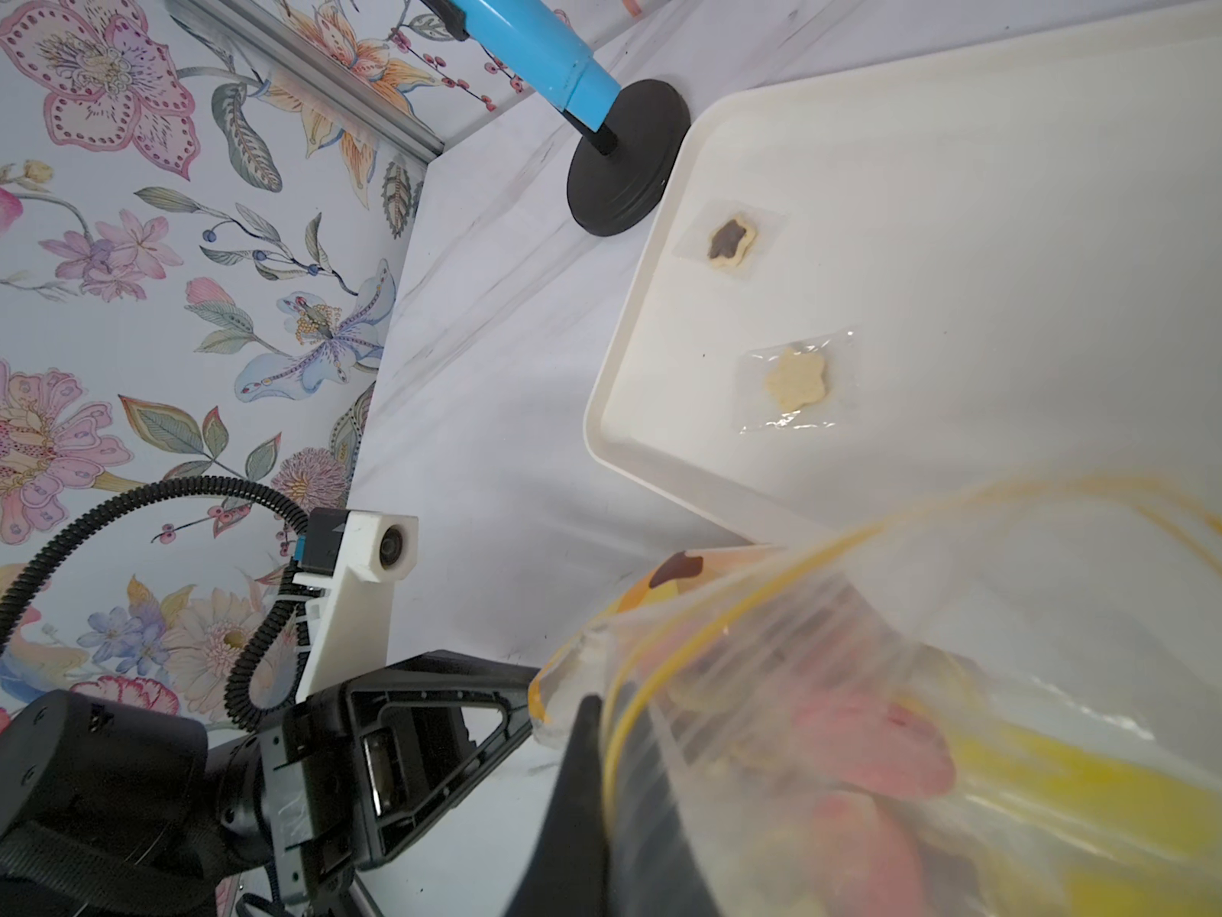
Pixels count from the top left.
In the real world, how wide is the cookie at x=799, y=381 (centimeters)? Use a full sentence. The physical width of the cookie at x=799, y=381 comes out to 3.0 centimeters.
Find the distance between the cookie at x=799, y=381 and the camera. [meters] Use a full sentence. The camera sees the cookie at x=799, y=381 at a depth of 0.260 meters.
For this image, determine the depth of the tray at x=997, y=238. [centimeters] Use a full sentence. Along the camera's viewing axis, the tray at x=997, y=238 is 21.5 centimeters out.
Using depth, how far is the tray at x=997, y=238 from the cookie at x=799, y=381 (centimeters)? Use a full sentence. The cookie at x=799, y=381 lies at a distance from the tray at x=997, y=238 of about 9.5 centimeters.
